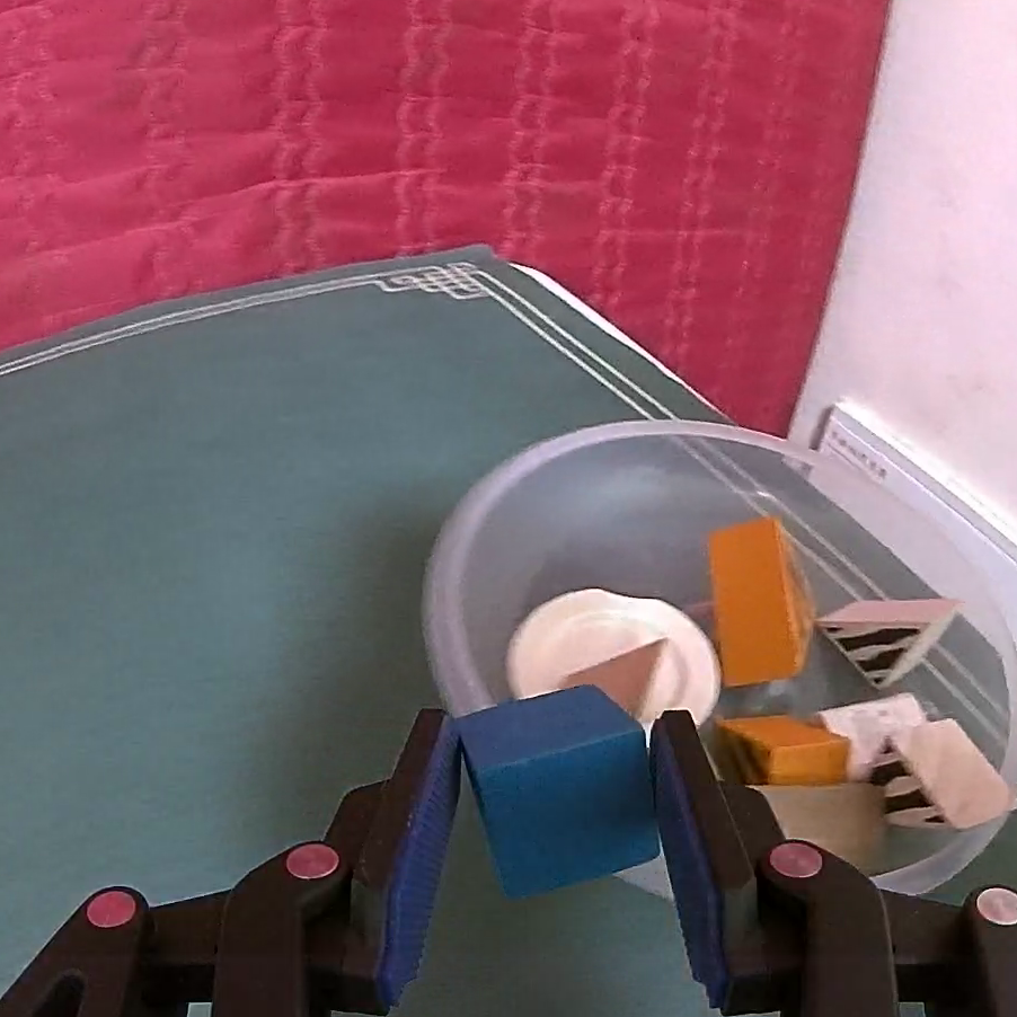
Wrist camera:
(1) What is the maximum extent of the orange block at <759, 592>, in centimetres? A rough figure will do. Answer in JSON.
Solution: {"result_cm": 6}
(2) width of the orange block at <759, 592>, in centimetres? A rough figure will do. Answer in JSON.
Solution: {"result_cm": 4}
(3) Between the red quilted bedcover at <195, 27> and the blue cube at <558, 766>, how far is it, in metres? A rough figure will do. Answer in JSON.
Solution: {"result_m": 0.51}
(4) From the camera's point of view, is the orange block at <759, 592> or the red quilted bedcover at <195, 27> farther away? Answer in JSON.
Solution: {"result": "red quilted bedcover"}
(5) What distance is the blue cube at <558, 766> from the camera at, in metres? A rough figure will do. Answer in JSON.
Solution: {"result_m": 0.11}
